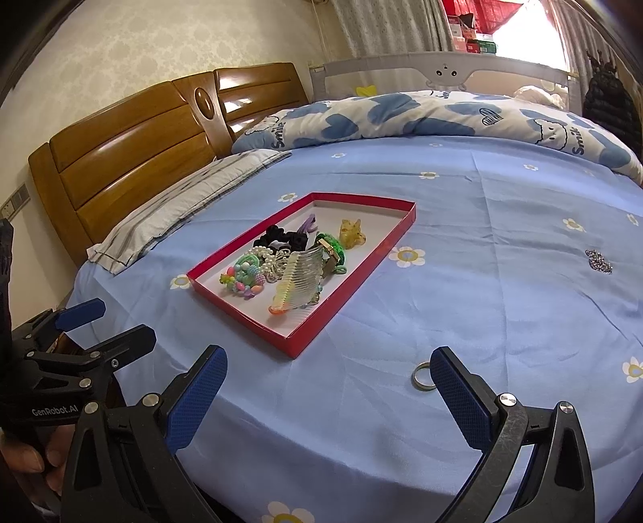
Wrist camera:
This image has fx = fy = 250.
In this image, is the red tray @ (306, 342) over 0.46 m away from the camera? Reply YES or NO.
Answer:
NO.
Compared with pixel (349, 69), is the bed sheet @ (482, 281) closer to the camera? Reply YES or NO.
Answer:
YES.
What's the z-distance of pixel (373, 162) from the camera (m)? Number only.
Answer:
0.606
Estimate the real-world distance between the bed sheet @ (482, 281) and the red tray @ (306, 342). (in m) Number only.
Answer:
0.195
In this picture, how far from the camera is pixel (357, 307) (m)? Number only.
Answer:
0.242
